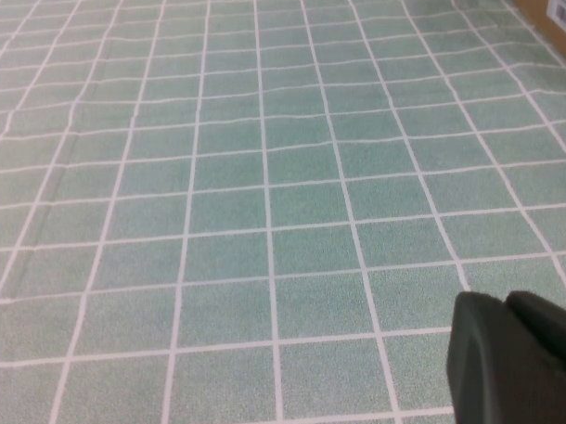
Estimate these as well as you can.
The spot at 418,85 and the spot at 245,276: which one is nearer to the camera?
The spot at 245,276
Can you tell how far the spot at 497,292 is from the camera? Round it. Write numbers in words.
Twenty-nine centimetres
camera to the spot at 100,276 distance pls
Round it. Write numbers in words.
Thirty-two centimetres
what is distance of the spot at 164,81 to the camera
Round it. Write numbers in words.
Forty-nine centimetres
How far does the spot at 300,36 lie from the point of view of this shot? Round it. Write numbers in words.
Fifty-four centimetres
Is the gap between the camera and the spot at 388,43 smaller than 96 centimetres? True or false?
True
